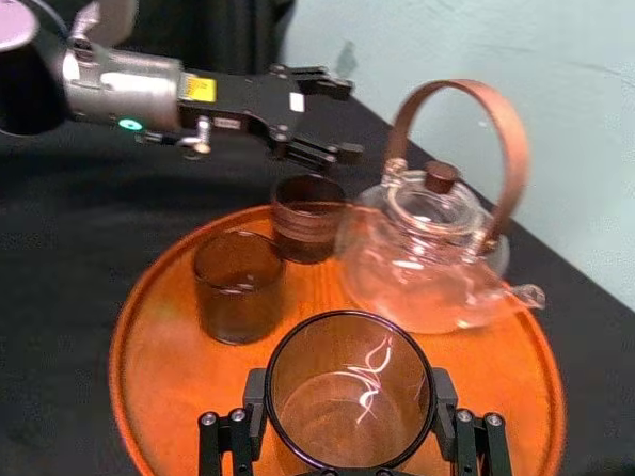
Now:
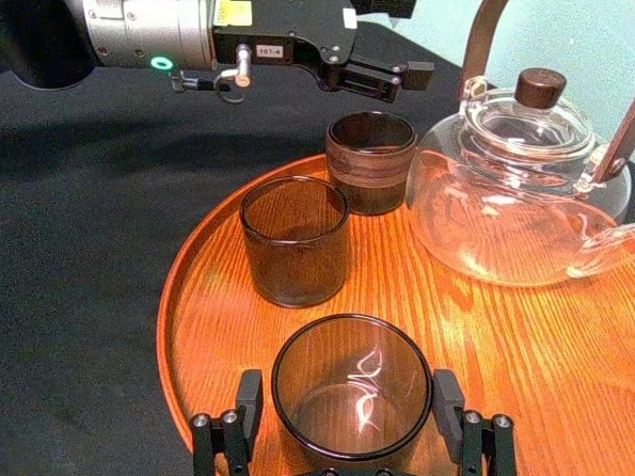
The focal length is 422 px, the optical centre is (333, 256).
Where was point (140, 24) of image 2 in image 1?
[115, 93]
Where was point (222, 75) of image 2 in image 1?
[184, 140]
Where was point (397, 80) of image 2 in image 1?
[332, 158]
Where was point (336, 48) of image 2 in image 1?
[283, 127]
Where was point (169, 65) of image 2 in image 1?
[137, 127]
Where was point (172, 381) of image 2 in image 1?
[123, 407]
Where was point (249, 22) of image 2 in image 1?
[211, 99]
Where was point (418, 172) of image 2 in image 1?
[346, 234]
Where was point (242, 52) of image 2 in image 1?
[203, 123]
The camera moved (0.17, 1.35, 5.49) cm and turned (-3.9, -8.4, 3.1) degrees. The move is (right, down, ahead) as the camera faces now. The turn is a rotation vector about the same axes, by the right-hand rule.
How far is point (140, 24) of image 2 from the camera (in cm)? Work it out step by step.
In image 1: (115, 93)
Lens distortion: small
Corrected for the turn = (115, 93) rotated by (3.9, 8.4, -3.1) degrees = (175, 81)
Disparity in y = 81 - 24 = 57 px
Pixels from centre = 81 - 256 = -175 px
Depth = (focal length · move down - pixels from centre · move ahead) / disparity = (422 · 1.35 - (-175) · 5.49) / 57 = (569.7 - (-960.75)) / 57 = 1530.45 / 57 = 26.9 cm
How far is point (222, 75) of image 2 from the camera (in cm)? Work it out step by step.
In image 1: (184, 140)
Lens distortion: small
Corrected for the turn = (184, 140) rotated by (3.9, 8.4, -3.1) degrees = (242, 120)
Disparity in y = 120 - 75 = 45 px
Pixels from centre = 120 - 256 = -136 px
Depth = (focal length · move down - pixels from centre · move ahead) / disparity = (422 · 1.35 - (-136) · 5.49) / 45 = (569.7 - (-746.64)) / 45 = 1316.34 / 45 = 29.3 cm
